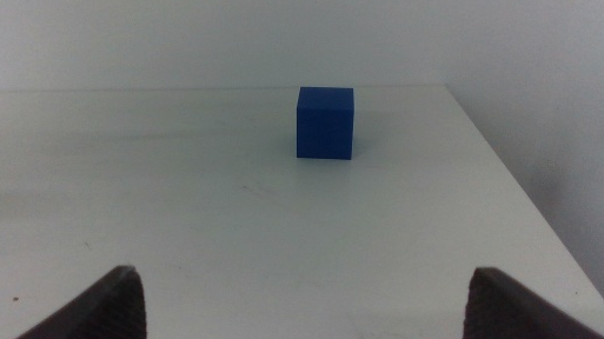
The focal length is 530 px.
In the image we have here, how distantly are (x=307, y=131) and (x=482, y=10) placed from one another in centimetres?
28.1

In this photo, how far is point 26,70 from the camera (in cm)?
62.9

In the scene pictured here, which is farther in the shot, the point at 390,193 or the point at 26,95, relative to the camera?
the point at 26,95

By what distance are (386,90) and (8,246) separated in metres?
0.44

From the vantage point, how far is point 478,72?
649mm

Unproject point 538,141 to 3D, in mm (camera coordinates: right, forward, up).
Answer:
(299, 695, 35)

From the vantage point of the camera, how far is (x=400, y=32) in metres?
0.62

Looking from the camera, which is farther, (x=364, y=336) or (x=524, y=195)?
(x=524, y=195)

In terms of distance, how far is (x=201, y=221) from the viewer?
1.325ft

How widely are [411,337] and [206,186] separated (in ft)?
0.71

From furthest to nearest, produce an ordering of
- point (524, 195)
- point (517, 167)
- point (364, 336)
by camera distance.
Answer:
point (517, 167) > point (524, 195) > point (364, 336)

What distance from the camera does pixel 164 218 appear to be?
1.338 ft

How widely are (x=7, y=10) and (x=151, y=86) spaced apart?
0.18 meters

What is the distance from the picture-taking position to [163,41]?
0.62 m

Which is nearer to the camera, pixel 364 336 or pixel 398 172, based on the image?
pixel 364 336

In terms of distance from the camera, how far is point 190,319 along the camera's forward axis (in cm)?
31.7

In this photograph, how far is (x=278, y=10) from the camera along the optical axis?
60.4 cm

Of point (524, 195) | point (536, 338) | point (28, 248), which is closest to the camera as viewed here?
point (536, 338)

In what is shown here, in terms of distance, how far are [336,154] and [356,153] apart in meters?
0.02

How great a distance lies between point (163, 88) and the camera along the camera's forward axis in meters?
0.65

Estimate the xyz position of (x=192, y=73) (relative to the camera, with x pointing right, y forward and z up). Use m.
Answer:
(-0.133, 0.638, 0.116)

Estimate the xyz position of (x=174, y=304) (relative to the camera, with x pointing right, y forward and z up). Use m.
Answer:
(-0.079, 0.327, -0.084)

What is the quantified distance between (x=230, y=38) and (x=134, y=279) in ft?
1.78
